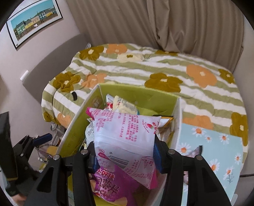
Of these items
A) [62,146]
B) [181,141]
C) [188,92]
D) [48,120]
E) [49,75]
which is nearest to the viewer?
[62,146]

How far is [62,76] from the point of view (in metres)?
0.797

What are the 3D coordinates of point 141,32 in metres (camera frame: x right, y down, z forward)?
(0.181, -0.882, 0.976)

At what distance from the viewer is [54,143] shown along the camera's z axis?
101.5 cm

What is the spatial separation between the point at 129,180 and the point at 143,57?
984 millimetres

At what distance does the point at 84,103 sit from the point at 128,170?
23.0 cm

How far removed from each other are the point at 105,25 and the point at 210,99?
140.6 cm

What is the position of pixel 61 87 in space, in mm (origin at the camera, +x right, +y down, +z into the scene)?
(-599, -149, 758)

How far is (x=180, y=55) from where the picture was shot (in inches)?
33.24

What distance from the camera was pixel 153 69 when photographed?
761 millimetres

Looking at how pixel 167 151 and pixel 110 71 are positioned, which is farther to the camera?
pixel 110 71

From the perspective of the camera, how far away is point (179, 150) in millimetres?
242

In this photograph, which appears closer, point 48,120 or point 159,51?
point 48,120

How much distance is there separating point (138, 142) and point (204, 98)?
2.180 ft

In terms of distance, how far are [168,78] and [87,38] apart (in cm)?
130.4

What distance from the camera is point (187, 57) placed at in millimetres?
804

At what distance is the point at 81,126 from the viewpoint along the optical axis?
26.5 cm

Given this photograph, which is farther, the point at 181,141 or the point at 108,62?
the point at 108,62

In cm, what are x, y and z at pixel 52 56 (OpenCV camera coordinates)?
(-86.4, -56.0, 80.9)

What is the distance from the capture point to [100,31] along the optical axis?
3.528 ft

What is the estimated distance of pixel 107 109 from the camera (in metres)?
0.278

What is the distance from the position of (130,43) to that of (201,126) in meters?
1.264

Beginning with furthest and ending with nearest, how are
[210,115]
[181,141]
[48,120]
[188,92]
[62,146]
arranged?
1. [48,120]
2. [188,92]
3. [210,115]
4. [181,141]
5. [62,146]
